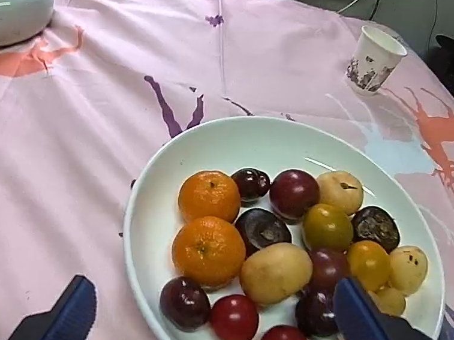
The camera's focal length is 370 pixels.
Going sideways from the right border of the picture to the paper cup at (378, 53), would the path cross the tan round fruit at (274, 272)'s horizontal position? Format: JSON -> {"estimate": "no"}
From the camera's view, would pushing the tan round fruit at (274, 272) on its left side make it slide toward the paper cup at (378, 53)? Format: JSON -> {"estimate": "yes"}
Would a student be correct in claiming the camera is closer to the paper cup at (378, 53) than to the tan round fruit at (274, 272)? Format: JSON -> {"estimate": "no"}
